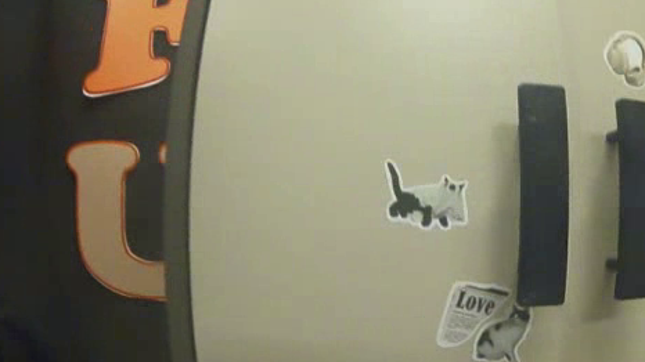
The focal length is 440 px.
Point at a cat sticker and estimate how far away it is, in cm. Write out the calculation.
Position in the image: (427, 205)
Edges: (391, 191), (466, 209)
Size in the image = sqrt((466 - 391)^2 + (209 - 191)^2) = 77 px
Actual size ≈ 4.5 cm
Depth = focal length * actual size / size in the image = 440 * 4.5 / 77 = 25.7 cm
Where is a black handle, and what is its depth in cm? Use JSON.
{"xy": [537, 97], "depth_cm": 21.8}
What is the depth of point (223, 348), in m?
0.231
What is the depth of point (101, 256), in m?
0.669
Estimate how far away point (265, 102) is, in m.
0.241
